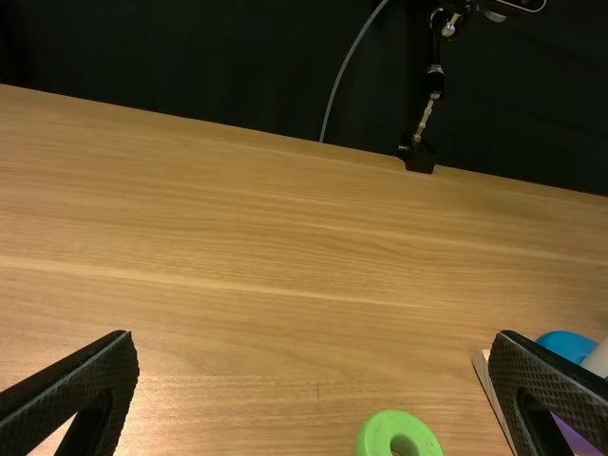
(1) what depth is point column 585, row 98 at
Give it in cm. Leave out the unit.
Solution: 68.9
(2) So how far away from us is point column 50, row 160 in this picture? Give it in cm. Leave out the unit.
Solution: 39.9
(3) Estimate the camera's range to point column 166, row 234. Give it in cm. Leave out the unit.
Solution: 34.4
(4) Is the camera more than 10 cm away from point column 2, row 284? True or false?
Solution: true
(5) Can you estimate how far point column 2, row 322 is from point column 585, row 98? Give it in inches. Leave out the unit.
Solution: 35.5
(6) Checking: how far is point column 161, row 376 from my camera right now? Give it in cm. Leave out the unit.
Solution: 23.3
